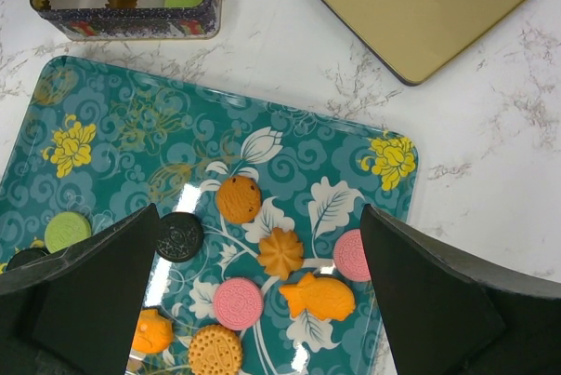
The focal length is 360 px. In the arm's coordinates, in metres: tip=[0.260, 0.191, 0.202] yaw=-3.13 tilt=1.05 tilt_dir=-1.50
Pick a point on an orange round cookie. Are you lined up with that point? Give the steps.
Orange round cookie: at (215, 353)
Spot straight below the gripper: (282, 225)
Offset right in the image: about -0.059 m
Offset up in the image: about -0.108 m
Image right, in the arm's axes = (cos(yaw), sin(yaw)) = (cos(-3.13), sin(-3.13)) = (-1.000, -0.012)
Image up, in the arm's axes = (-sin(yaw), cos(yaw)) = (0.012, -1.000)
Move = offset right * image right + offset up * image up = -0.059 * (-1.000, -0.012) + (-0.108) * (0.012, -1.000) = (0.058, 0.109) m
New position = tip + move = (0.260, 0.191) + (0.058, 0.109) = (0.318, 0.300) m
Length of the move = sqrt(0.058^2 + 0.109^2) = 0.123 m
Lined up (within 0.02 m)? 0.123 >= 0.02, so no
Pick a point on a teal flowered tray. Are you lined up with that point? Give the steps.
Teal flowered tray: at (113, 140)
Spot straight below the gripper: (282, 225)
Offset right in the image: about -0.165 m
Offset up in the image: about 0.084 m
Image right, in the arm's axes = (cos(yaw), sin(yaw)) = (cos(-3.13), sin(-3.13)) = (-1.000, -0.012)
Image up, in the arm's axes = (-sin(yaw), cos(yaw)) = (0.012, -1.000)
Move = offset right * image right + offset up * image up = -0.165 * (-1.000, -0.012) + 0.084 * (0.012, -1.000) = (0.166, -0.082) m
New position = tip + move = (0.260, 0.191) + (0.166, -0.082) = (0.426, 0.109) m
Length of the move = sqrt(0.166^2 + (-0.082)^2) = 0.185 m
Lined up (within 0.02 m)? 0.185 >= 0.02, so no
